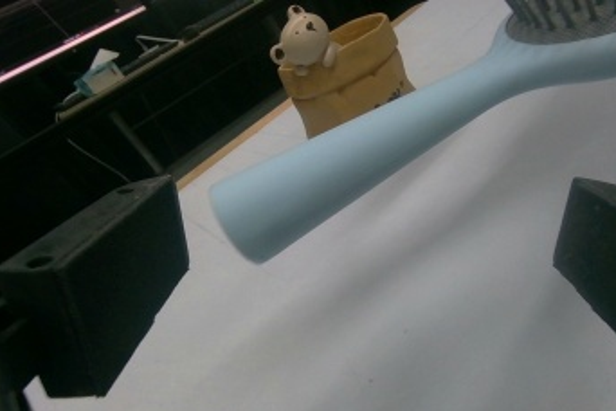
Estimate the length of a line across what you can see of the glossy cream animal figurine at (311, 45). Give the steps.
Actual size ≈ 3.1 cm
Edge pixels: (282, 33), (336, 56)
Size in pixels = sqrt((336 - 282)^2 + (56 - 33)^2) = 59 px
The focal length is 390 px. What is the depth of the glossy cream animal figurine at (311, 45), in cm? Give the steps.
Distance = focal length * actual size / size in pixels = 390 * 3.1 / 59 = 20.5 cm
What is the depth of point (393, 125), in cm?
11.6
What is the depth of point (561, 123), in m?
0.214
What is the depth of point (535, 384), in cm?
12.0
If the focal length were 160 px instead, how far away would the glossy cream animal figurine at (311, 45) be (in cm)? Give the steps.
Distance = focal length * actual size / size in pixels = 160 * 3.1 / 59 = 8.4 cm
